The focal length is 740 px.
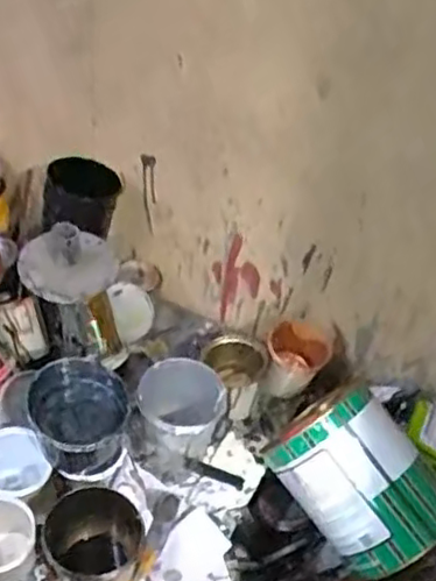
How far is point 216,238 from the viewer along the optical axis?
111.0cm

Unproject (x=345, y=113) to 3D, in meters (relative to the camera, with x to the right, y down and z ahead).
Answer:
(0.142, -0.197, 0.880)

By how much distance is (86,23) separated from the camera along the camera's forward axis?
2.954ft

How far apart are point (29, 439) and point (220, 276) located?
0.407 metres

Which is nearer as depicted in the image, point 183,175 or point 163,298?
point 183,175

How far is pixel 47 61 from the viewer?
1.043 meters

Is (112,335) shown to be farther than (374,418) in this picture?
Yes

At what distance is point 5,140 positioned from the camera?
1.268 metres

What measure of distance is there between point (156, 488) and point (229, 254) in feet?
1.216

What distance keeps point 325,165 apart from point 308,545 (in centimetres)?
57.1

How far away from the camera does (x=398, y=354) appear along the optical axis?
3.649 ft

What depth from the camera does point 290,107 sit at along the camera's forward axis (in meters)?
0.898

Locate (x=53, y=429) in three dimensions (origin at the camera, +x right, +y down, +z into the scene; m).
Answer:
(-0.195, 0.164, 0.847)

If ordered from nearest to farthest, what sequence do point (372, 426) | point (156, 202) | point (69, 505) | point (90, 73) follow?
point (69, 505) → point (372, 426) → point (90, 73) → point (156, 202)

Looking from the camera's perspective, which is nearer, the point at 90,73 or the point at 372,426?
the point at 372,426

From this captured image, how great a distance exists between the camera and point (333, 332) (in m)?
1.098

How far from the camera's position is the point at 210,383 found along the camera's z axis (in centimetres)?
101.6

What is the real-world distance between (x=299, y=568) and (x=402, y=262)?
1.620 feet

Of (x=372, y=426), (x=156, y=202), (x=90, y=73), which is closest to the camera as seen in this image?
(x=372, y=426)

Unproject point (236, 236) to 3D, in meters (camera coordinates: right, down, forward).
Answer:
(0.025, -0.076, 1.096)

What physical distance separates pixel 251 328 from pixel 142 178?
0.295 metres

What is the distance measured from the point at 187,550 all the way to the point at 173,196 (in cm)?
51.4

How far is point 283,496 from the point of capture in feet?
3.674
